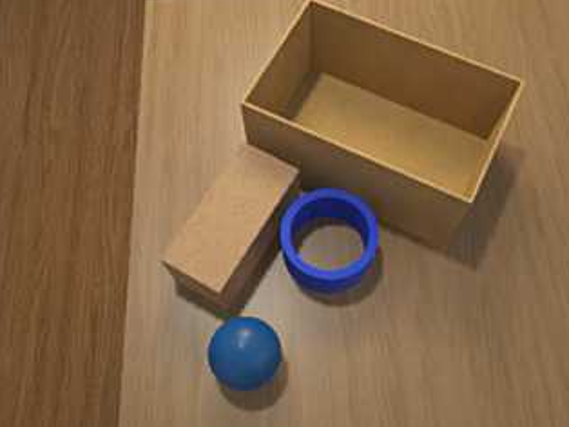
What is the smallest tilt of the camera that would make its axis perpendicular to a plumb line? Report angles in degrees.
approx. 65°

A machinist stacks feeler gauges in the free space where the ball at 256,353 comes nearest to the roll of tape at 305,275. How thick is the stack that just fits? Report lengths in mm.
approx. 56 mm

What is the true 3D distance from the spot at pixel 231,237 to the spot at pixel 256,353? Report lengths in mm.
approx. 111 mm

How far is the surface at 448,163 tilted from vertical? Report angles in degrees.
approx. 90°

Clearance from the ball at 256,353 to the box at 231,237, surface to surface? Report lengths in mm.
approx. 21 mm

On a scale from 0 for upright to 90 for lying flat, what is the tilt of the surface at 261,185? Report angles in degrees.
approx. 90°

